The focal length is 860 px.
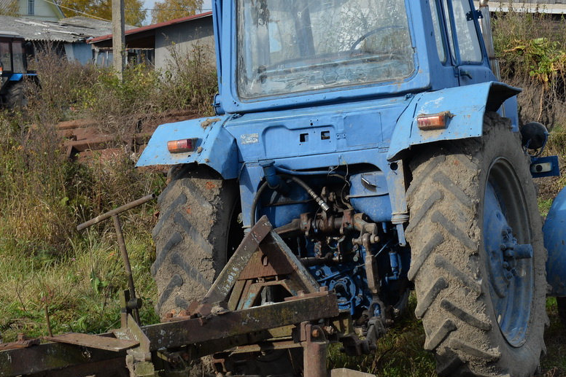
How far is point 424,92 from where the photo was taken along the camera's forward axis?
15.3 ft

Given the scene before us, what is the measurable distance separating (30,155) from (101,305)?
2.47 meters

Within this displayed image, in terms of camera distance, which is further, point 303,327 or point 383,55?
point 383,55

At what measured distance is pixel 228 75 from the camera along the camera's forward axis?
5203mm

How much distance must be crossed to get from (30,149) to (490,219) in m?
5.32

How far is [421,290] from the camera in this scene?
4174 mm

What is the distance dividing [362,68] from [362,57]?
0.23 feet

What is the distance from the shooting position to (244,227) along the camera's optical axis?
4670mm

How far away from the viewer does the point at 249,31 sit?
523cm

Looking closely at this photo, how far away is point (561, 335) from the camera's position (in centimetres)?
591

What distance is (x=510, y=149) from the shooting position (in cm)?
482

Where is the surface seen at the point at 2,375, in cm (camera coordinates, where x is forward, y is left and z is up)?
(311, 100, -67)

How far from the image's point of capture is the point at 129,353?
3.39 meters

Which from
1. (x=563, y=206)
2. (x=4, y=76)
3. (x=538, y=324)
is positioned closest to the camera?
(x=538, y=324)

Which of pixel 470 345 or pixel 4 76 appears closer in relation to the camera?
pixel 470 345

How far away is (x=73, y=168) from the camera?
880 cm

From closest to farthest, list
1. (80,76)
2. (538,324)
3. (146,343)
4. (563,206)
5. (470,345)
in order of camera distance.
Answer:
(146,343) → (470,345) → (538,324) → (563,206) → (80,76)

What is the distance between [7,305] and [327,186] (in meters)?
3.10

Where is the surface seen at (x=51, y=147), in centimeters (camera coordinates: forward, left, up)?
(861, 226, 40)

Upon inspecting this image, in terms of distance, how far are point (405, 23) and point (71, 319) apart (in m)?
3.42

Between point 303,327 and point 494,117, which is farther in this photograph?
point 494,117

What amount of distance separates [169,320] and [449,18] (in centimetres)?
269

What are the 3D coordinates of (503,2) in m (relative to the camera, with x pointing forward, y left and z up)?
(14.61, -3.75, 3.16)
